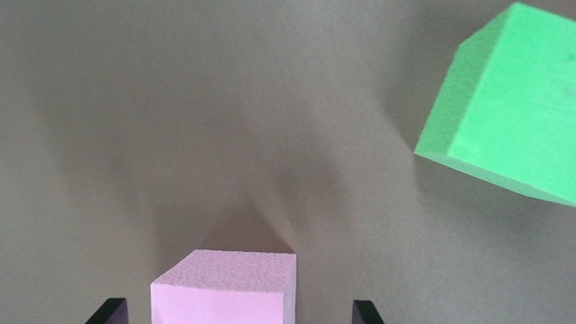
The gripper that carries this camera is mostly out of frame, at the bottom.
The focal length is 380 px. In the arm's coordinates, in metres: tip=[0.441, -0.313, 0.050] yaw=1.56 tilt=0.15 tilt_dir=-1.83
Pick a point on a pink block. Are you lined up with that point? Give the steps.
Pink block: at (224, 305)
Where the gripper would land: (240, 321)
Error right in the picture: about -0.006 m
Error up in the picture: about 0.008 m
Picture right, in the arm's axes = (cos(yaw), sin(yaw)) = (cos(1.56), sin(1.56)) = (0.011, 1.000)
Picture up, in the arm's axes = (-sin(yaw), cos(yaw)) = (-1.000, 0.011)
Move = error right * picture right + error up * picture up = -0.006 * (0.011, 1.000) + 0.008 * (-1.000, 0.011) = (-0.008, -0.006) m
Target = tip + move = (0.441, -0.313) + (-0.008, -0.006) = (0.433, -0.319) m
Distance to move = sqrt((-0.008)^2 + (-0.006)^2) = 0.010 m
Lined up (within 0.02 m)? 0.010 < 0.02, so yes
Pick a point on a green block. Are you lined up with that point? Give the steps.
Green block: at (500, 126)
Where the gripper would land: (240, 321)
Error right in the picture: about 0.102 m
Error up in the picture: about 0.080 m
Picture right, in the arm's axes = (cos(yaw), sin(yaw)) = (cos(1.56), sin(1.56)) = (0.011, 1.000)
Picture up, in the arm's axes = (-sin(yaw), cos(yaw)) = (-1.000, 0.011)
Move = error right * picture right + error up * picture up = 0.102 * (0.011, 1.000) + 0.080 * (-1.000, 0.011) = (-0.079, 0.103) m
Target = tip + move = (0.441, -0.313) + (-0.079, 0.103) = (0.362, -0.210) m
Distance to move = sqrt((-0.079)^2 + 0.103^2) = 0.130 m
Lined up (within 0.02 m)? 0.130 >= 0.02, so no
